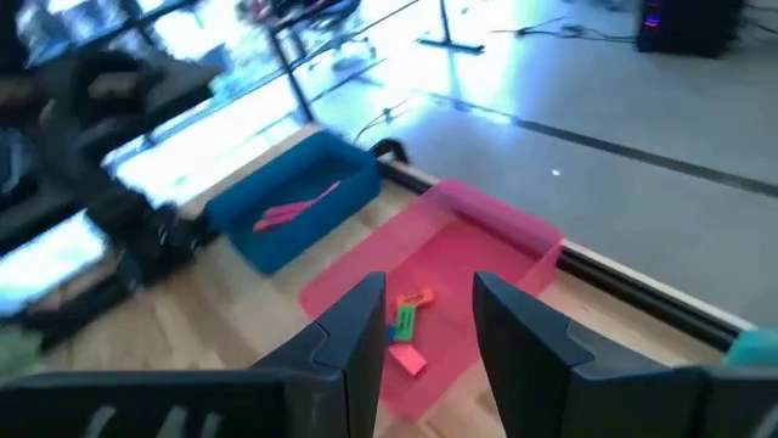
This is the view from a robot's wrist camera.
Side of the pink bin at pixel (457, 235) with respect to the end effector: left or right? right
If the hand keeps moving straight where it points, how far until the fingertips are level with the pink bin at pixel (457, 235) in centimetres? 41.4 cm
